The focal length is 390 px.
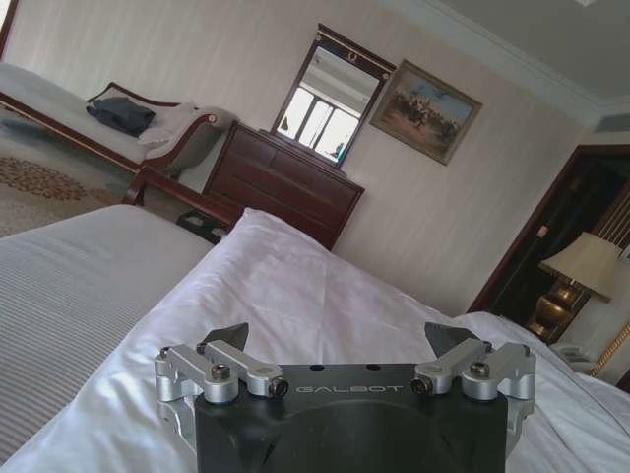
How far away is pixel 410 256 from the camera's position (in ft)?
12.243

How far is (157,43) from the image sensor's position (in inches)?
129.58

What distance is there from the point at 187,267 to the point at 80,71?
303.4 centimetres

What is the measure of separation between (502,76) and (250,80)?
2.194 m

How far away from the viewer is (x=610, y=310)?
7.728ft

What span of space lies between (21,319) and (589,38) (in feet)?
11.385

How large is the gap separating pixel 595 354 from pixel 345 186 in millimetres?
1991

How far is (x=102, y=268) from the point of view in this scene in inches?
40.70

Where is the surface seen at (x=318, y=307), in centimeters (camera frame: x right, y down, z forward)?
(0.4, 17.4, 102.5)

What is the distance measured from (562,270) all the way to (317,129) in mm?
2178

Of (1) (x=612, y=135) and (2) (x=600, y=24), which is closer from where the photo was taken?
(2) (x=600, y=24)

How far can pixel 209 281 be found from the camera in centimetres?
91.7

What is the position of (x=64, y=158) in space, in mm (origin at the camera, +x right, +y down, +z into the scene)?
(-1908, -634, 2907)

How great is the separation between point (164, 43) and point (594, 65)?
3438 mm

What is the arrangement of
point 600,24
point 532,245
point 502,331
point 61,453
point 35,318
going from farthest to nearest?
1. point 532,245
2. point 600,24
3. point 502,331
4. point 35,318
5. point 61,453

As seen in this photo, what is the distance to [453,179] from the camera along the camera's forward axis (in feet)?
11.698

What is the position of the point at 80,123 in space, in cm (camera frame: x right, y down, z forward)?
(-167.6, -83.9, 272.4)

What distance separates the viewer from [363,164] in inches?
139.21

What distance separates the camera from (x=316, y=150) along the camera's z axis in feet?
11.367

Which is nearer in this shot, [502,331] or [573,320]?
[502,331]

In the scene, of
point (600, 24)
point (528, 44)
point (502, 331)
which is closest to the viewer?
point (502, 331)

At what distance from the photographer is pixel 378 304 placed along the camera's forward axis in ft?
4.325

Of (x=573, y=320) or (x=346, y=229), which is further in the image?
(x=346, y=229)
